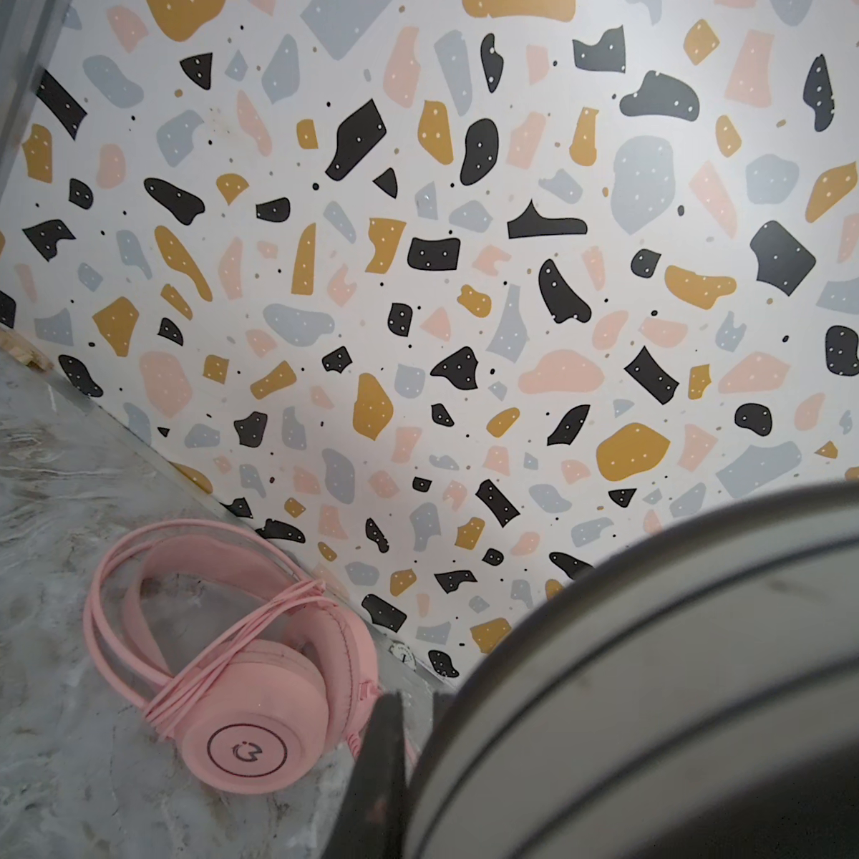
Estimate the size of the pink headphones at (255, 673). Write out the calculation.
Actual span ≈ 23.9 cm
Edges: (126, 535), (327, 750)
Apparent span = √((327 − 126)² + (750 − 535)²) = 294 px
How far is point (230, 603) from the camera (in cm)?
44.1
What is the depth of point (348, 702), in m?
0.360
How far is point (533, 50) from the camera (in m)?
0.346
